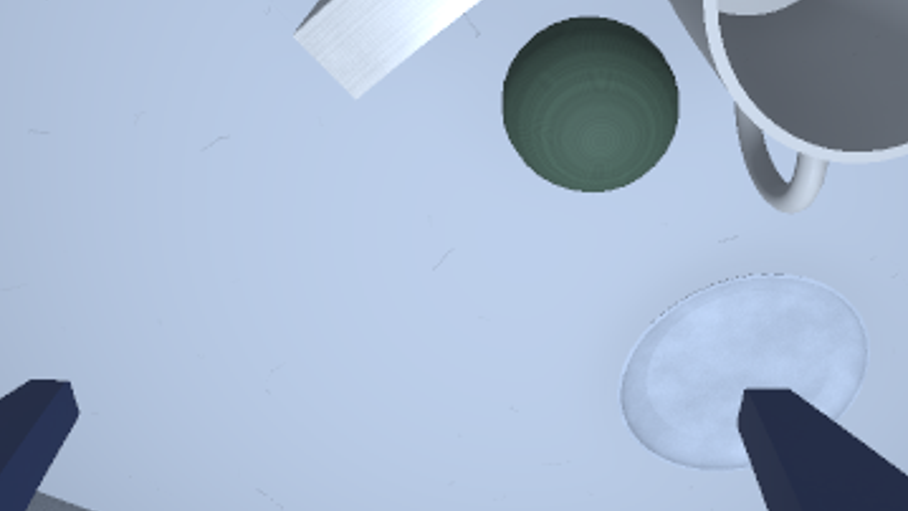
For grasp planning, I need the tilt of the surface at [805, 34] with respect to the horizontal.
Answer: approx. 86 deg
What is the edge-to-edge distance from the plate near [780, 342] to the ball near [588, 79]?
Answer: approx. 8.6 cm
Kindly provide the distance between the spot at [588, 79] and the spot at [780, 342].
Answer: approx. 20.7 cm
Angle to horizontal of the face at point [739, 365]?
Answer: approx. 0 deg
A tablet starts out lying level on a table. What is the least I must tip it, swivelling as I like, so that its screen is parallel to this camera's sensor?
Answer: approx. 33 deg
